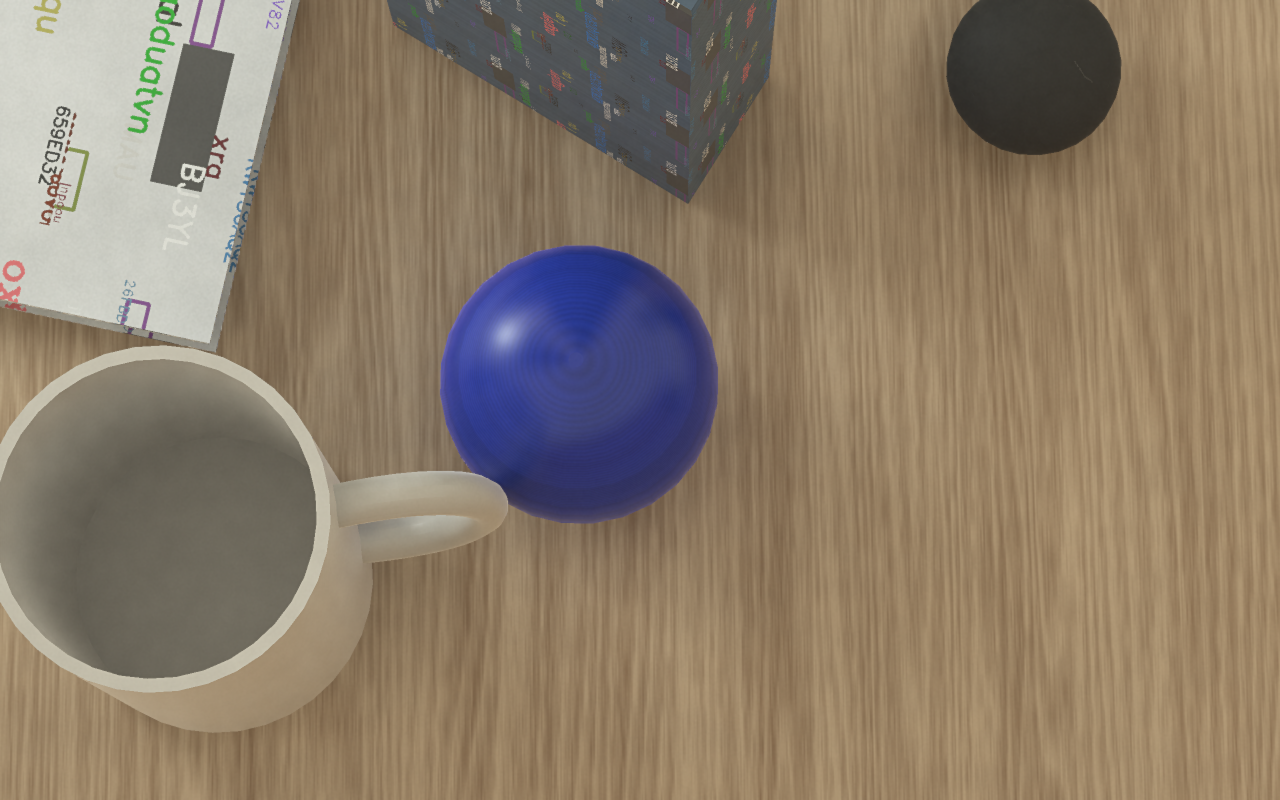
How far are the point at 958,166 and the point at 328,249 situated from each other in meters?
0.159

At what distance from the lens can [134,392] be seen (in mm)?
830

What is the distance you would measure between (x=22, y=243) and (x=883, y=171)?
21.5 centimetres

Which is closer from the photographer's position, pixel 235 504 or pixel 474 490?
pixel 474 490

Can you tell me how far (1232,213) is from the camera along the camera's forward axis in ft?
3.008

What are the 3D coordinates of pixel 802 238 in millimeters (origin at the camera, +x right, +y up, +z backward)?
(41, 40, -917)

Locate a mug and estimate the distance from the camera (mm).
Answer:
(202,537), 901 mm

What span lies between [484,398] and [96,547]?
0.115 meters

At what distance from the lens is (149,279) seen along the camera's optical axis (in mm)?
903

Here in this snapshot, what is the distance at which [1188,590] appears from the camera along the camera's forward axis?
2.957 feet

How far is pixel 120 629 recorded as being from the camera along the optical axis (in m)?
0.898

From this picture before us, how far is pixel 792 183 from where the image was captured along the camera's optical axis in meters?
0.919

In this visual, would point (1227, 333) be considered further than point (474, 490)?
Yes

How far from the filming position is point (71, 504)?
34.41 inches

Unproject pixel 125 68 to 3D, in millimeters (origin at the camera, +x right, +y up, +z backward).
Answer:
(-128, 83, -912)

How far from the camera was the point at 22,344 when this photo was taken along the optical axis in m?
0.914

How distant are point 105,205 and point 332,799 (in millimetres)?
157
